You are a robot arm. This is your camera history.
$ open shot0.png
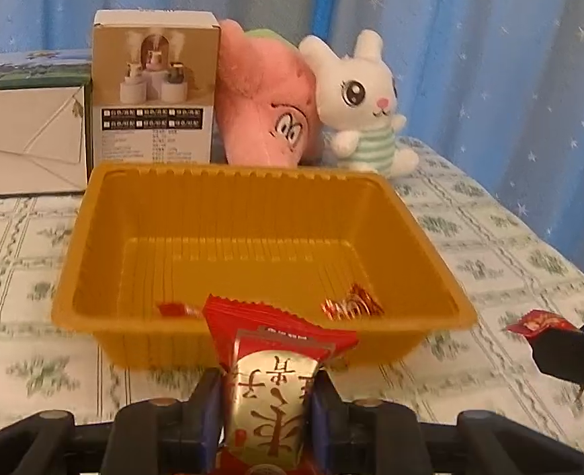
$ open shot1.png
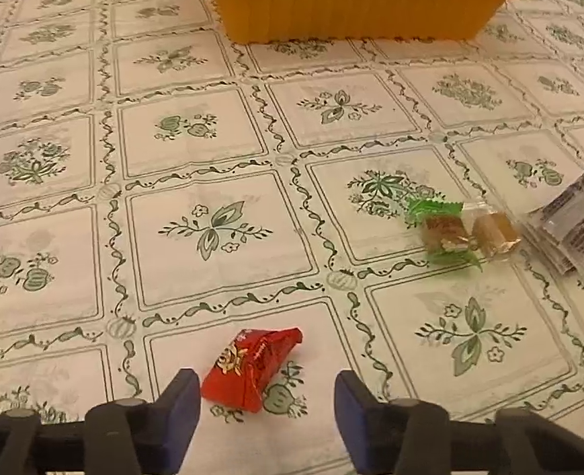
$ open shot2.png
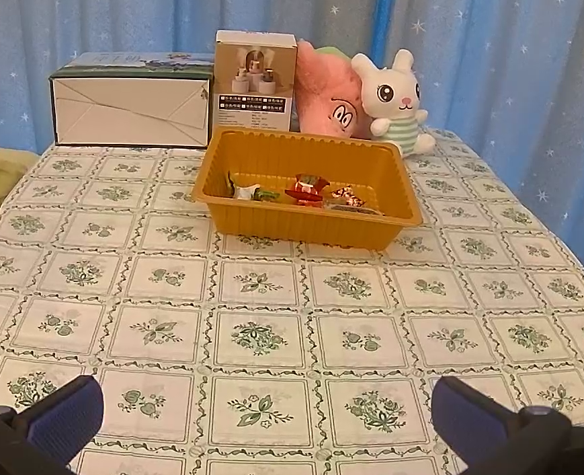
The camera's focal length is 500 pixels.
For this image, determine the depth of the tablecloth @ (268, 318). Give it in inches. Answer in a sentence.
The tablecloth @ (268, 318) sits about 20.2 in away.
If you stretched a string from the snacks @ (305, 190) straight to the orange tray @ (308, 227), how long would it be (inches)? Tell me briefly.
About 3.6 in.
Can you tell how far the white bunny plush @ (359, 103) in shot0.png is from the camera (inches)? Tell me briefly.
Somewhere near 21.9 in.
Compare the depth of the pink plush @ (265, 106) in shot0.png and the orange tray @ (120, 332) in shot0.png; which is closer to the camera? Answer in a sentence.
The orange tray is nearer the lens.
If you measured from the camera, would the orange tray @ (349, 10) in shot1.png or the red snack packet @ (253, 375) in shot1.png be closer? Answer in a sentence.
The closer one is the red snack packet.
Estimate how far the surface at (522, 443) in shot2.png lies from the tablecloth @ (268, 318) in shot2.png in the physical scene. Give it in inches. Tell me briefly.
About 17.4 in apart.
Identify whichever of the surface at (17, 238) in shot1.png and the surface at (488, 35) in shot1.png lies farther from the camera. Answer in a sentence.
That would be the surface at (488, 35) in shot1.png.
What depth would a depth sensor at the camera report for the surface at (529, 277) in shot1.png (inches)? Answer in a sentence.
It's roughly 9.5 in from the lens.
